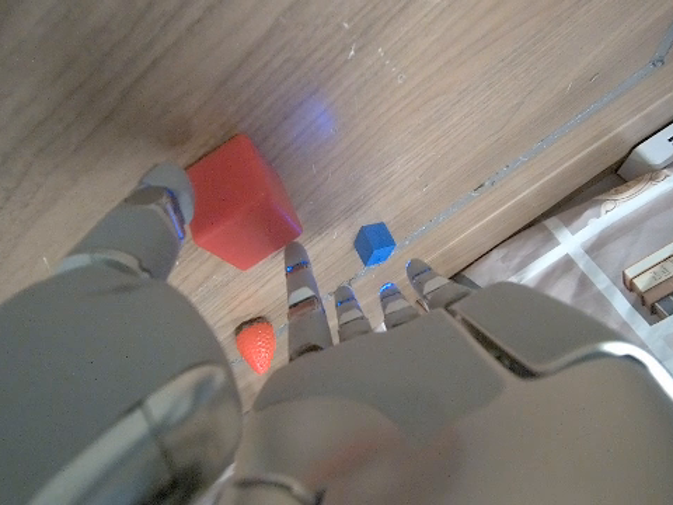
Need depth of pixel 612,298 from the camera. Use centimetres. About 43.2 cm.
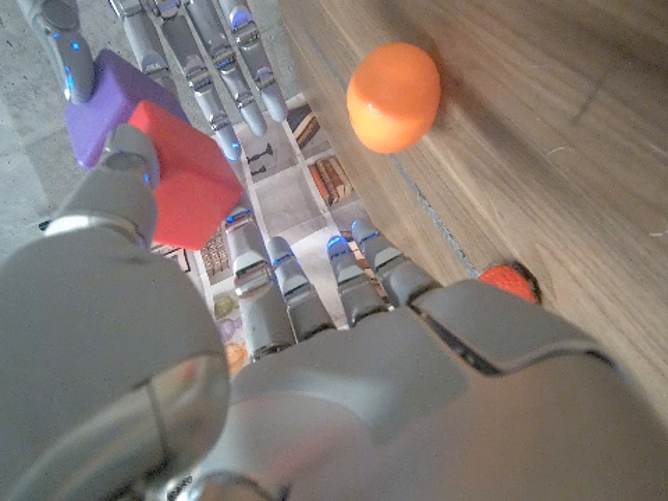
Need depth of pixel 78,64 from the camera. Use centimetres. About 13.2 cm.
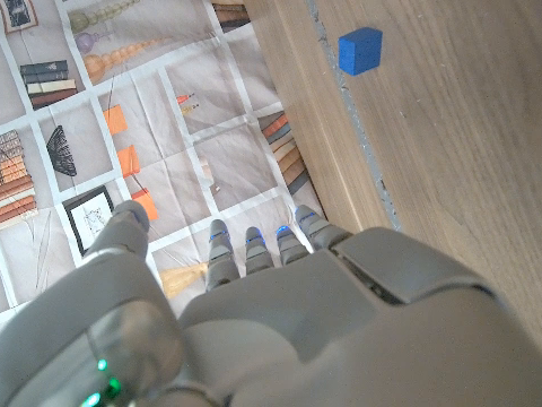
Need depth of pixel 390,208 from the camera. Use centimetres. About 29.9 cm.
